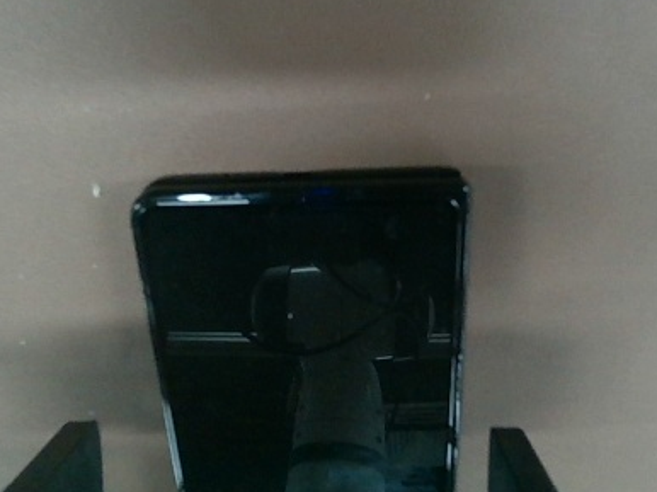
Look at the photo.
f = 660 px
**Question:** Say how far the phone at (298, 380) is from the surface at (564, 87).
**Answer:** 3.4 inches

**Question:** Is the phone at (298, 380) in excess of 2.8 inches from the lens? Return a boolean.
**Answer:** True

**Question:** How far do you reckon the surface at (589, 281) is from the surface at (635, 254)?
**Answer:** 0.5 inches

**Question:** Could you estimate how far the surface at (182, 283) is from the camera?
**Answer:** 5.7 inches

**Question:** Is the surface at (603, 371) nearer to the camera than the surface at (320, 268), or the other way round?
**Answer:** The surface at (320, 268)

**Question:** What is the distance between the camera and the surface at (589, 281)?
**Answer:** 6.2 inches

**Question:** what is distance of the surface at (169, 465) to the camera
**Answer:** 7.2 inches

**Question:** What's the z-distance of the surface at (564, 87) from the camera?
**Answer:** 5.3 inches

